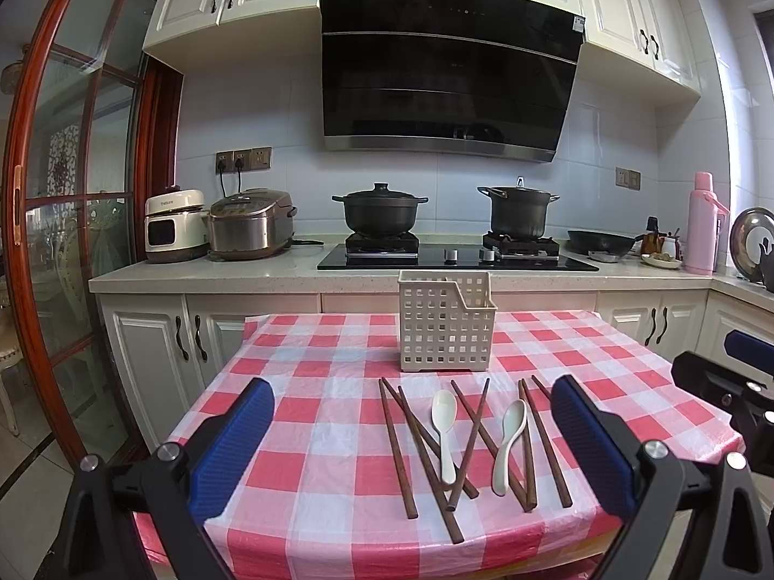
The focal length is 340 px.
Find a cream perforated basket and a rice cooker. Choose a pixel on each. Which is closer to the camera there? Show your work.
Cream perforated basket: at (446, 310), depth ~ 48.9 cm
Rice cooker: at (177, 237), depth ~ 89.0 cm
Comparison: 48.9 < 89.0
Closer to the camera: cream perforated basket
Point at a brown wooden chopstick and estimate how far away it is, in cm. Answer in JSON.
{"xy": [391, 432], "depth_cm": 36.7}
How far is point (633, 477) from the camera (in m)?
0.060
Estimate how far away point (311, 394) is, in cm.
43.9
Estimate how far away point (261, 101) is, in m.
1.137
